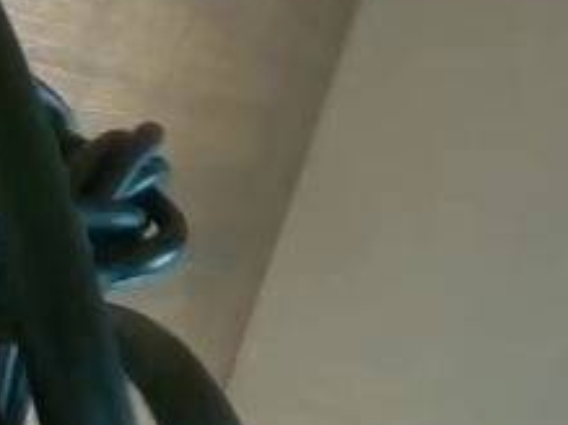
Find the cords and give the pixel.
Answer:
[66, 340]

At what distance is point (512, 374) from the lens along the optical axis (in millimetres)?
922

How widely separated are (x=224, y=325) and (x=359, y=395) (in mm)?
195

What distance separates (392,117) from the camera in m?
0.934

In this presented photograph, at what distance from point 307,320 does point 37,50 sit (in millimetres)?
657

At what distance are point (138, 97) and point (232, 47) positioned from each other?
0.449 feet

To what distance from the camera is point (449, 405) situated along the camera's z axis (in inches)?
37.03

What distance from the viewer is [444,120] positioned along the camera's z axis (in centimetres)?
92.3

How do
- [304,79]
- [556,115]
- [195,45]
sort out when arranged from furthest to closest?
[556,115] > [304,79] > [195,45]

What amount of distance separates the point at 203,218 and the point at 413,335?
0.366 metres

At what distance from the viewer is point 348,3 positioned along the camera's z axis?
2.878 ft

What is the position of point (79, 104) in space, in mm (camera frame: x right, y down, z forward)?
(-100, -52, 407)

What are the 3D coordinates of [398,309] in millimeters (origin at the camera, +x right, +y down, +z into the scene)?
(124, 109, 945)

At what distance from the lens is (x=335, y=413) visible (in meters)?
0.972

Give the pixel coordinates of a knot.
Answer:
(112, 208)

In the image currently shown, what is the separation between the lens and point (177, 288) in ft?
2.190

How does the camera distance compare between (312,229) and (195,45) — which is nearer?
(195,45)

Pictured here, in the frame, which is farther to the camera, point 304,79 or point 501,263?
point 501,263

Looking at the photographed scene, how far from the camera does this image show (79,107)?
0.407 m
